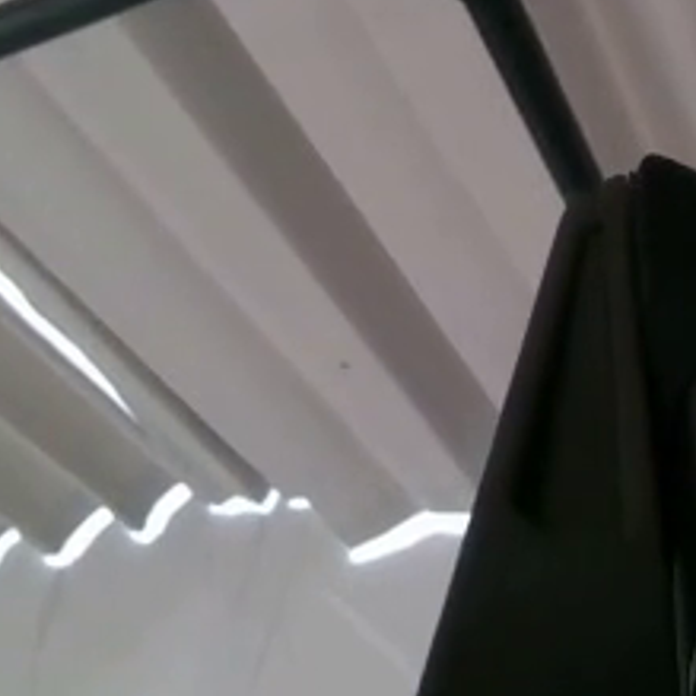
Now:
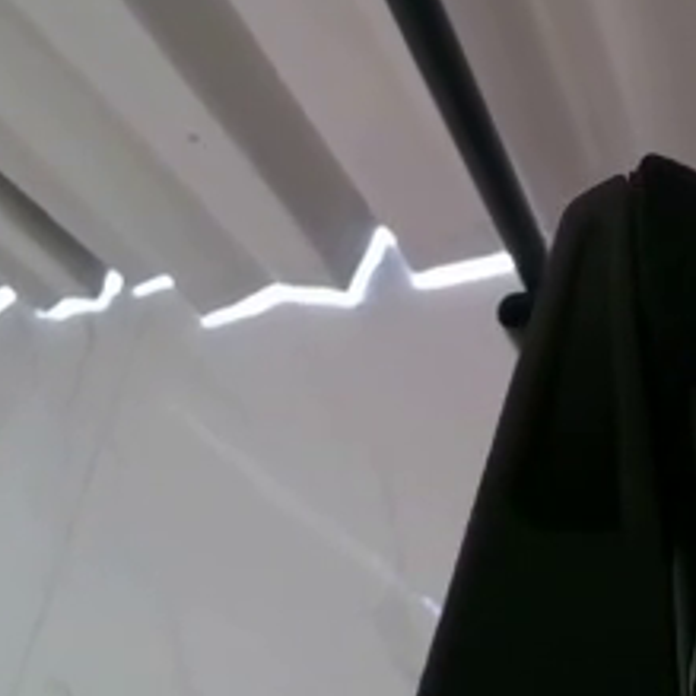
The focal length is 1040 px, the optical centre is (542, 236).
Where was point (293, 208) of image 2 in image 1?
[444, 436]
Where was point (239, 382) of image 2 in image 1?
[395, 602]
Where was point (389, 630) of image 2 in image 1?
out of view
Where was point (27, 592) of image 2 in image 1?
out of view
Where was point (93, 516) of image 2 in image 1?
out of view
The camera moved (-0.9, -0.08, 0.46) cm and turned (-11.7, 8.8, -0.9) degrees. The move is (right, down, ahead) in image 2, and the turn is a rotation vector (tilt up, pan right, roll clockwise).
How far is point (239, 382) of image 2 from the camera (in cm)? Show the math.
In image 1: (395, 602)
Lens distortion: small
With the camera's turn undone = (395, 602) rotated by (11.7, -8.8, 0.9) degrees = (234, 381)
Parallax in x = 234 - 239 = -5 px, too small to triangulate
Depth by eye ~ 153.5 cm
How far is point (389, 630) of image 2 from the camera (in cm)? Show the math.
In image 1: out of view, so can't triangulate
Depth by eye ~ 129.0 cm
